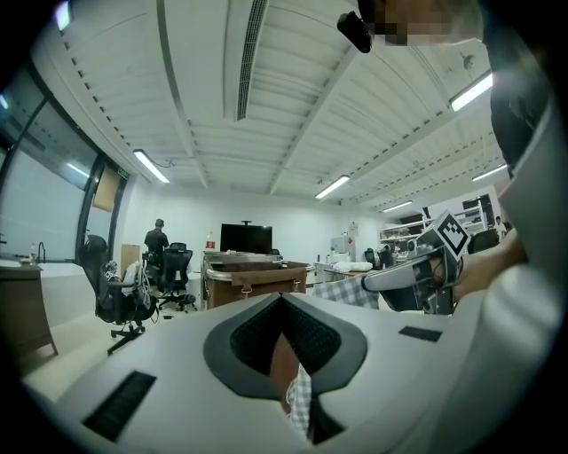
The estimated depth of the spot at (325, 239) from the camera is 4.21 m.
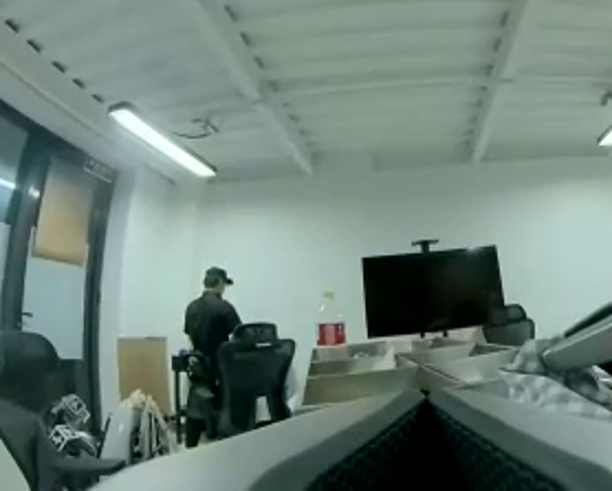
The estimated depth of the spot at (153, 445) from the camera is 1.12 m.
